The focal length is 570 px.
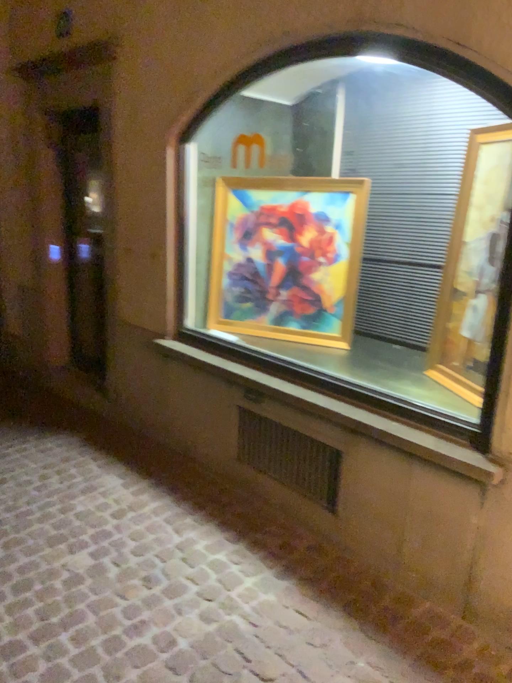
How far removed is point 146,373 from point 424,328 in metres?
1.69

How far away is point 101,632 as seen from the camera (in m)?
2.05

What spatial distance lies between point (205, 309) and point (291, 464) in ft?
3.82

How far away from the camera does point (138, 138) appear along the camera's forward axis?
10.9ft

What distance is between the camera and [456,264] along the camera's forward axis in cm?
253

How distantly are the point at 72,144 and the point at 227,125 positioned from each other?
1579 millimetres

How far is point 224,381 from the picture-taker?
300 centimetres

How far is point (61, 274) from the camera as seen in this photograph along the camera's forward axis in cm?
451

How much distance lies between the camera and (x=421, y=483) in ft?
7.13

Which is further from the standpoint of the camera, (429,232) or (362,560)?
(429,232)

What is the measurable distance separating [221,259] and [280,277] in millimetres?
382

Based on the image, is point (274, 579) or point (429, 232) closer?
point (274, 579)

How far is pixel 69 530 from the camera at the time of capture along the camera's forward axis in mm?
2643

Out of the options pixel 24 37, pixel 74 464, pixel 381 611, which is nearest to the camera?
pixel 381 611

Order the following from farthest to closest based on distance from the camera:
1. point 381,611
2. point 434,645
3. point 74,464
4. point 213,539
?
point 74,464, point 213,539, point 381,611, point 434,645

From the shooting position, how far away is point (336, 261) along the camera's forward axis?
10.3 feet

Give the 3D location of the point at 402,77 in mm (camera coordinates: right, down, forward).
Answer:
(794, -1378, 3070)

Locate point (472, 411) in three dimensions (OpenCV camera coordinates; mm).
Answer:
(877, 310, 2309)

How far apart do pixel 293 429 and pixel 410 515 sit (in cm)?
65

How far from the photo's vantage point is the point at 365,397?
2426 millimetres

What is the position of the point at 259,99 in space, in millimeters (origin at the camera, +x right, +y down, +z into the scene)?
(22, -1384, 3363)

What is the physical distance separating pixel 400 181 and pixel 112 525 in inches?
91.7

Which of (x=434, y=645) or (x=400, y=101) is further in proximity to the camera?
(x=400, y=101)
